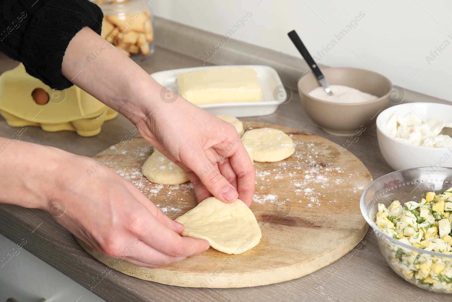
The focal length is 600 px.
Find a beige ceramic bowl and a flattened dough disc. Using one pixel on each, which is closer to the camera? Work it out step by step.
Beige ceramic bowl: at (345, 111), depth ≈ 81.5 cm
Flattened dough disc: at (223, 225), depth ≈ 69.2 cm
Depths: 69.2 < 81.5
Closer: flattened dough disc
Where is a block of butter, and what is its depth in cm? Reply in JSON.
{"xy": [220, 85], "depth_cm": 91.8}
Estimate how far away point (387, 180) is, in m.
0.685
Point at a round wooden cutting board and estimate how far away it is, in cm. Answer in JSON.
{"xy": [278, 205], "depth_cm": 72.6}
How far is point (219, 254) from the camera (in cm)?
65.6
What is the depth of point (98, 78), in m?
0.753
